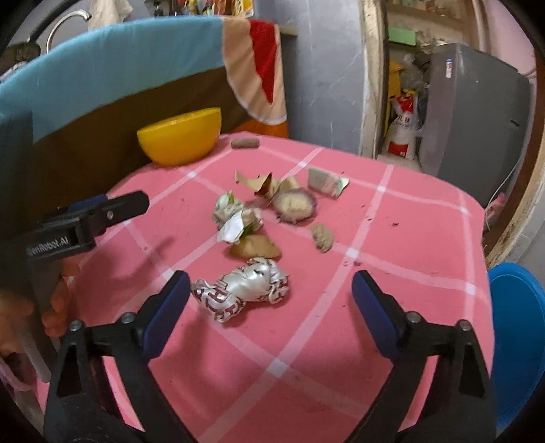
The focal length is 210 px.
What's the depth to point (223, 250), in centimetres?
16.6 centimetres
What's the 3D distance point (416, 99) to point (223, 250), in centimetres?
157.4 centimetres
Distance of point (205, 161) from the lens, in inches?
10.9 inches
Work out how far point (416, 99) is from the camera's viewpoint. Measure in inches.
39.1 inches
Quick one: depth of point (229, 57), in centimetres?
32.1 centimetres
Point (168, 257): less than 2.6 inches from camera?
no
